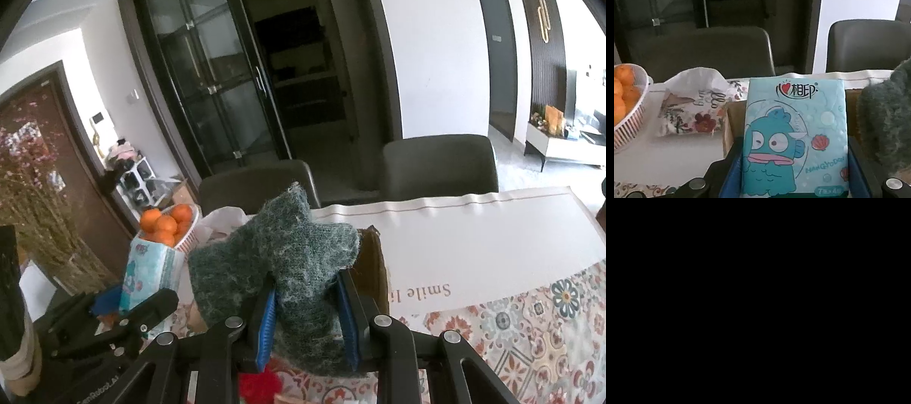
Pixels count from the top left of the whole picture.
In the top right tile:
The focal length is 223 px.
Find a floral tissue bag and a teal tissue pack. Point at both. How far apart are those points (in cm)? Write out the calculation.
Floral tissue bag: pixel (693, 111), depth: about 39.6 cm
Teal tissue pack: pixel (794, 147), depth: about 10.1 cm
Gap across the image: about 19.7 cm
Depth gap = 39.6 - 10.1 = 29.5 cm
Total distance = sqrt(gap across the image^2 + depth gap^2) = sqrt(19.7^2 + 29.5^2) = 35.5 cm
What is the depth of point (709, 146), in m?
0.401
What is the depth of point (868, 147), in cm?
13.1
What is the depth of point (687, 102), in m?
0.402
